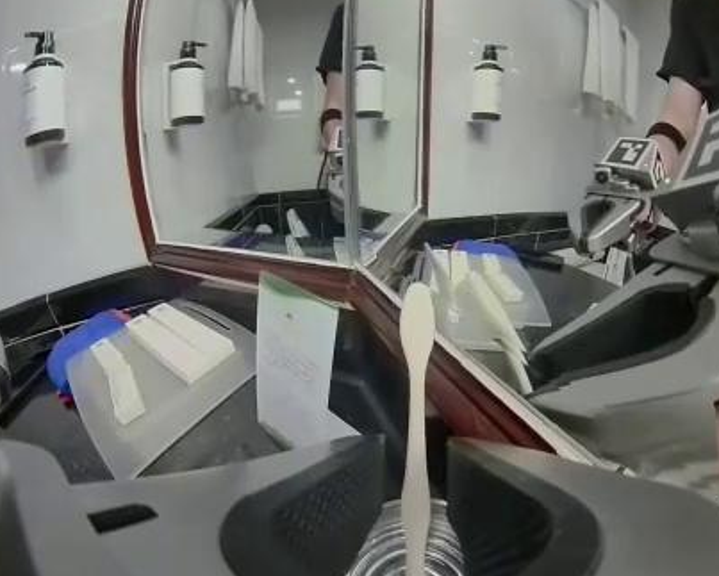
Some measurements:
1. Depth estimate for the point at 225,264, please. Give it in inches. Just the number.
12.3
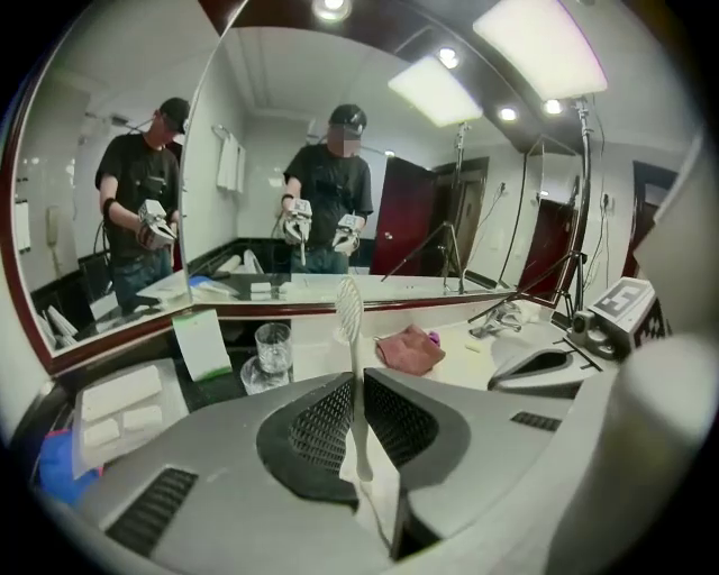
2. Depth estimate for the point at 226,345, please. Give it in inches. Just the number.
14.1
